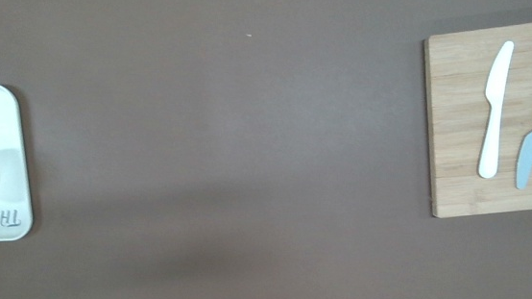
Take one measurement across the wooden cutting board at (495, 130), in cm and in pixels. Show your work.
Physical size ≈ 23.7 cm
Endpoints: (491, 29), (499, 211)
Size in pixels = √((499 - 491)² + (211 - 29)²) = 182 px
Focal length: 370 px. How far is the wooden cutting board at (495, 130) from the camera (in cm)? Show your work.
Depth = focal length · physical size / size in pixels = 370 · 23.7 / 182 = 48.2 cm
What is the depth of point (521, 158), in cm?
48.6
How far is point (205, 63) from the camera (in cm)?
49.9
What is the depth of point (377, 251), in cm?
52.6
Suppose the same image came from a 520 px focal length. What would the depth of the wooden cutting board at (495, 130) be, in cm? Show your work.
Depth = focal length · physical size / size in pixels = 520 · 23.7 / 182 = 67.7 cm
